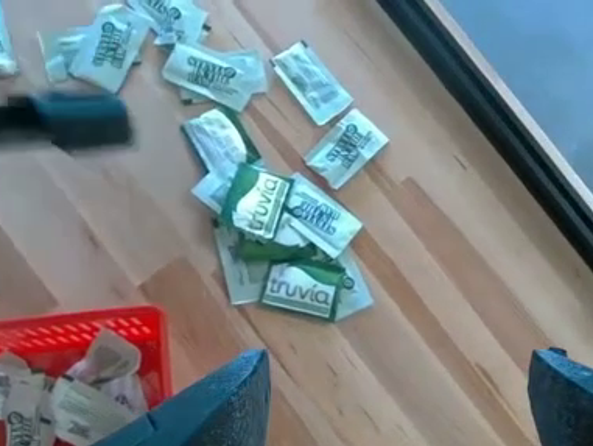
Operator: How far forward must the end effector still travel before its fingertips come level with the basket at (38, 351)?
Robot: ~0.18 m
Operator: quick check: the basket at (38, 351) left or right of the tool tip
Robot: left
